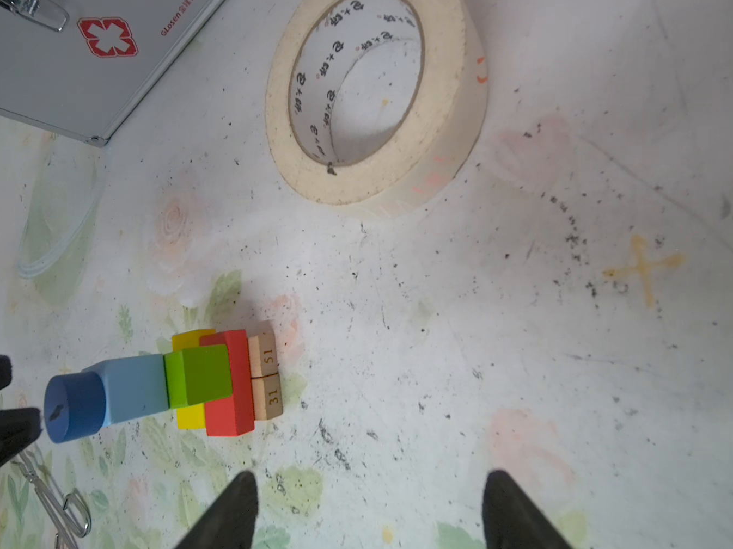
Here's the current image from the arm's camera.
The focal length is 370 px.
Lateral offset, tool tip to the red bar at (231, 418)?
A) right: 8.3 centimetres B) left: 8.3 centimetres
B
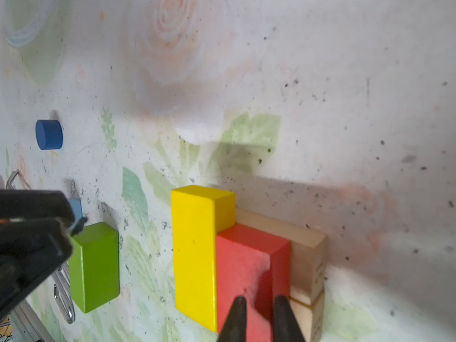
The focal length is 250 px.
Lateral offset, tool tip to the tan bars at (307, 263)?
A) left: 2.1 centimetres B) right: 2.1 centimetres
B
